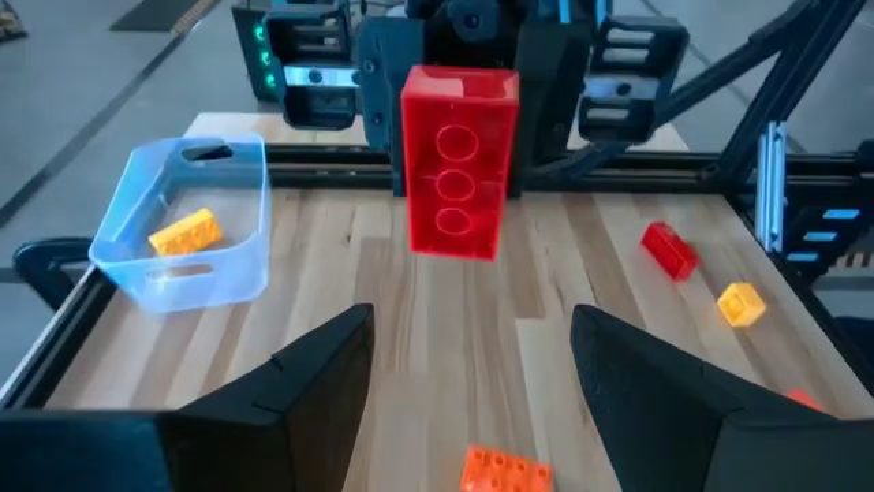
(1) Which way do we move the orange block at (499,472) to line it up with the gripper, right or left in the photo?
Solution: Left
(2) In the wrist camera's frame, what's the left/right, up/down and forward/back translation from the orange block at (499,472) to the red block at (459,101)?
Solution: Left 0.038 meters / up 0.204 meters / back 0.199 meters
